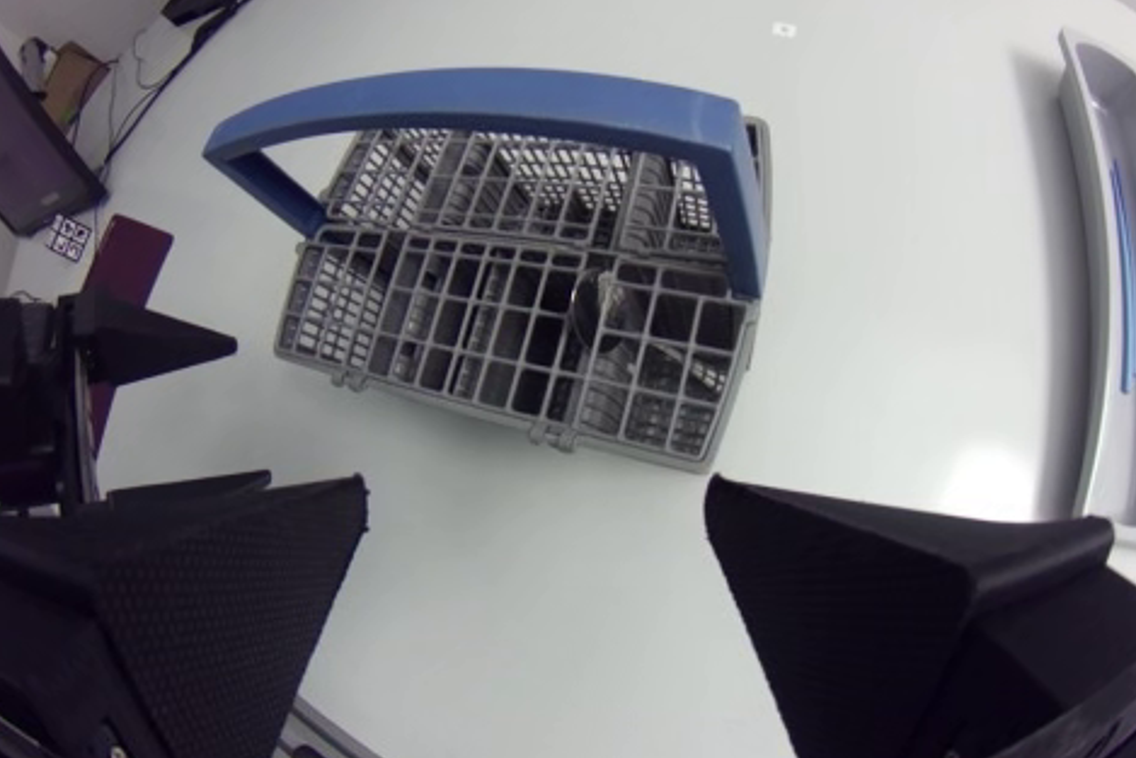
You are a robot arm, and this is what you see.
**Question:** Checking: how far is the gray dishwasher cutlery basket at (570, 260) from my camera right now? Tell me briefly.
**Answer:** Approximately 22.0 cm.

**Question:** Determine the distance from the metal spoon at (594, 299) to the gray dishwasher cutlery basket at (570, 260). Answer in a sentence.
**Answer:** It's about 2.1 cm.

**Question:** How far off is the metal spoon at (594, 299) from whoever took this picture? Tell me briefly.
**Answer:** 21.1 cm or so.

